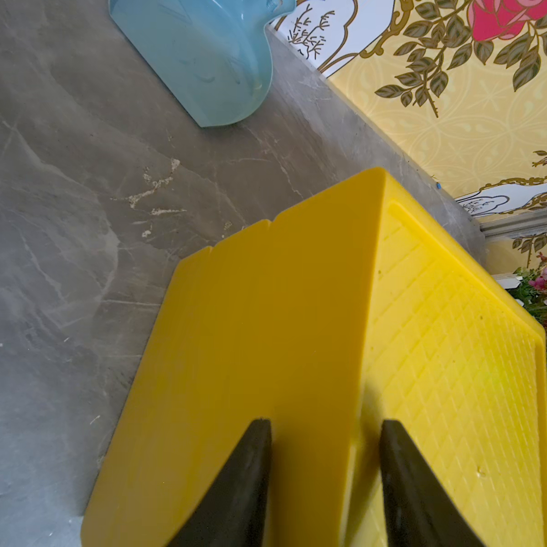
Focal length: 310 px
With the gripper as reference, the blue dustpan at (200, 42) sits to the left.
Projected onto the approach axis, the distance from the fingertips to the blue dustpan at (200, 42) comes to 30.3 cm.
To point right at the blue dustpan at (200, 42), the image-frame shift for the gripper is up.
